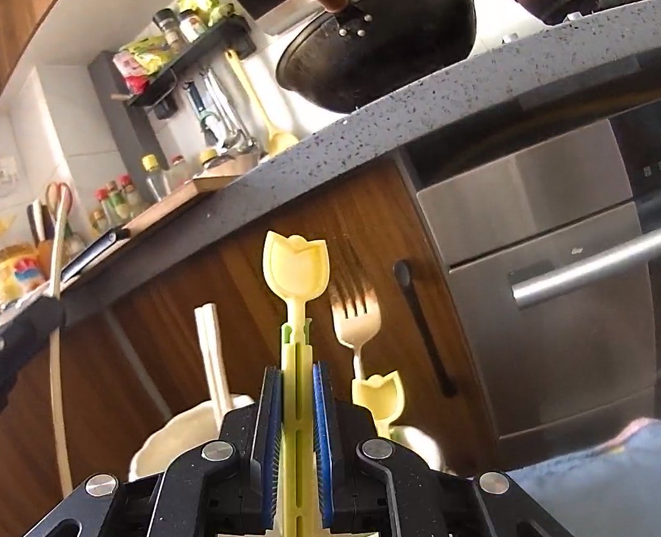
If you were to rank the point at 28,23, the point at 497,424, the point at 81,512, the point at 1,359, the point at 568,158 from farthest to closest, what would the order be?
the point at 28,23
the point at 497,424
the point at 568,158
the point at 1,359
the point at 81,512

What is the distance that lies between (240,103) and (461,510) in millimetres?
1029

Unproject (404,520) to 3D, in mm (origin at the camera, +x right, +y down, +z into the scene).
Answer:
(14, 44, 55)

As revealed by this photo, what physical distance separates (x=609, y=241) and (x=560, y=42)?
0.180 m

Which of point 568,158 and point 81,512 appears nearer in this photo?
point 81,512

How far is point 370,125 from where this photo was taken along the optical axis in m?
0.299

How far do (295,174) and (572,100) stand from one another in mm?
328

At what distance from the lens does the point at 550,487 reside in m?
0.194

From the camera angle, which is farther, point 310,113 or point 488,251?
point 310,113

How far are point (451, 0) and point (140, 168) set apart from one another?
95.8 centimetres

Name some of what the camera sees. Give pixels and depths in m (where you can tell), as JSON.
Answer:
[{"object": "fork", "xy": [355, 324], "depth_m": 0.208}, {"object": "blue cloth", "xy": [625, 500]}, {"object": "white holder", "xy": [169, 435], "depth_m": 0.205}, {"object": "yellow tulip utensil", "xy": [295, 262], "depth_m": 0.138}]

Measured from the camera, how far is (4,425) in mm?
312

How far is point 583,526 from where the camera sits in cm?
15.3

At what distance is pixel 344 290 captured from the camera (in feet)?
0.720

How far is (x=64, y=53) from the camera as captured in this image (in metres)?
0.819

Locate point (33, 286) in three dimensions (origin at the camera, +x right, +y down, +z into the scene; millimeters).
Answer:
(-728, 37, 726)

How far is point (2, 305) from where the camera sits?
661 millimetres

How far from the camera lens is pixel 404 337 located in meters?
0.378
